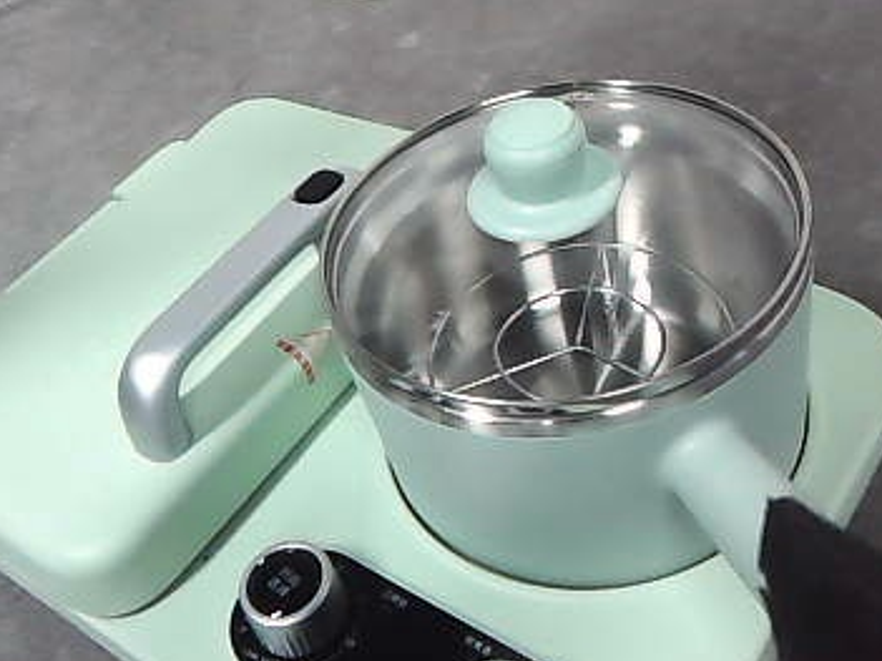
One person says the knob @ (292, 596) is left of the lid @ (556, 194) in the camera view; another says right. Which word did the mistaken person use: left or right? right
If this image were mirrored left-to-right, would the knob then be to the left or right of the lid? right
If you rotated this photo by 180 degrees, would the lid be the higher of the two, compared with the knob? no
